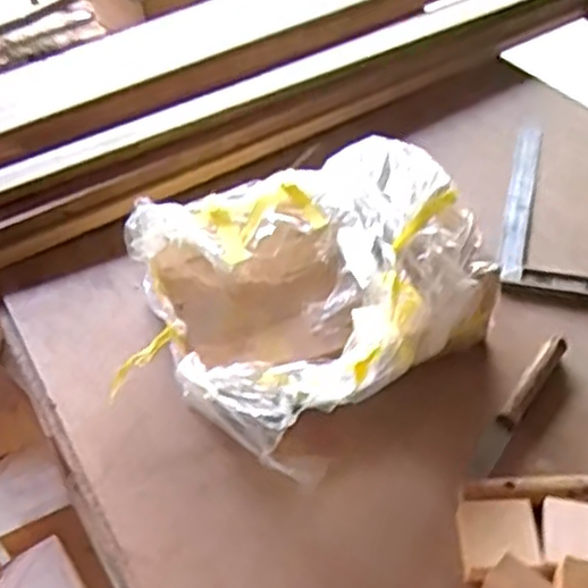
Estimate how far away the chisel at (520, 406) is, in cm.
76.5
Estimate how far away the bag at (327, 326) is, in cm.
81.3
